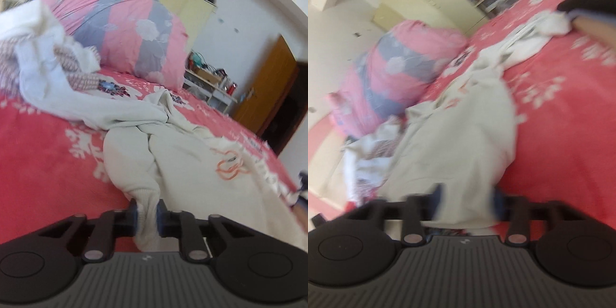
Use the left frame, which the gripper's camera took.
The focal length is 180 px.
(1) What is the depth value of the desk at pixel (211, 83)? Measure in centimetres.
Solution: 209.2cm
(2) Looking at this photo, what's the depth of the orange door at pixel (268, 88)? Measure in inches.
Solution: 82.7in
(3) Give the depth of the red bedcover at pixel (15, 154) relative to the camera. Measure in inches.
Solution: 5.6in
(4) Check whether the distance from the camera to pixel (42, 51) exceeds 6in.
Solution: Yep
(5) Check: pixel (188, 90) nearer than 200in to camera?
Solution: Yep
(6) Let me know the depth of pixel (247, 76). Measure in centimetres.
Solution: 228.3cm
